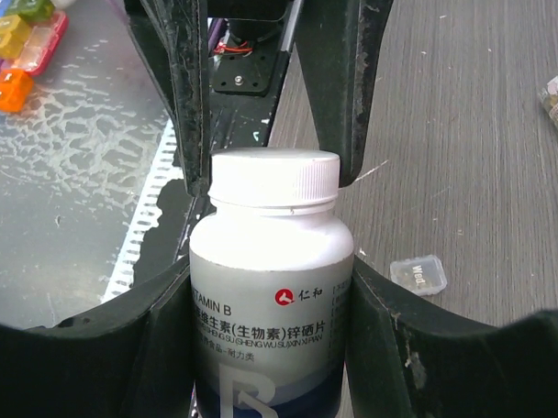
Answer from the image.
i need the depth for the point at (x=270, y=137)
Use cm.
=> 39.6
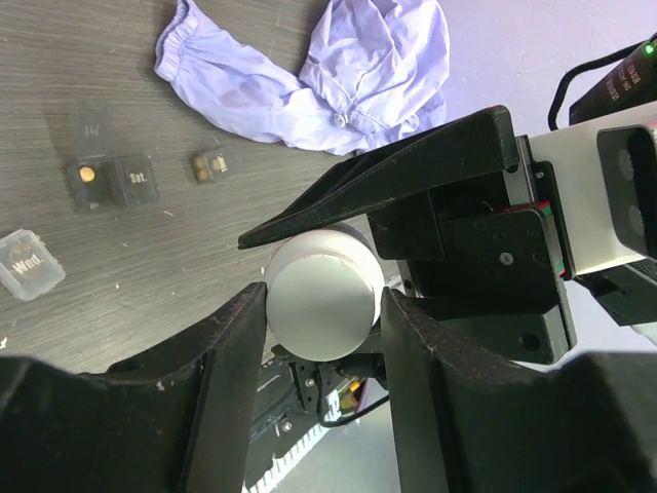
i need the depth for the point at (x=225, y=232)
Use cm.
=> 40.3
